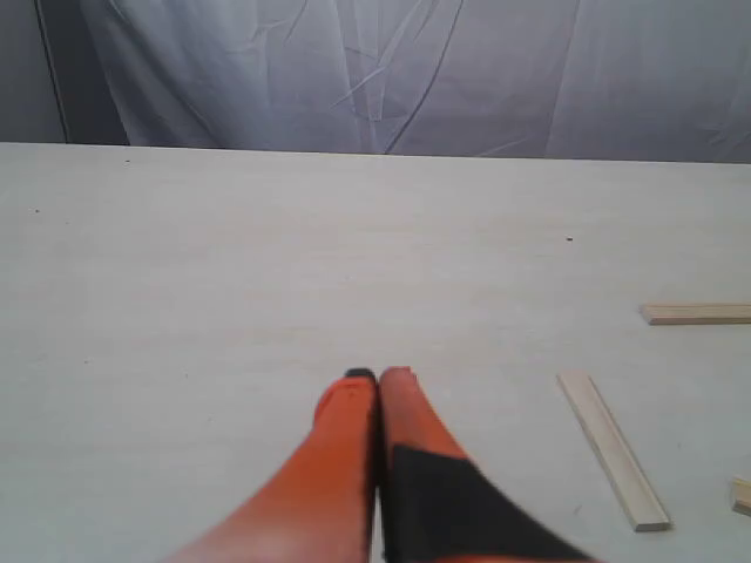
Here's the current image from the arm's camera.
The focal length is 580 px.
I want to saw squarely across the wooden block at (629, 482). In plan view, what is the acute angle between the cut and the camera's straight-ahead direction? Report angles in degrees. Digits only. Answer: 84
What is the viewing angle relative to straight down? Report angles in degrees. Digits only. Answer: 55
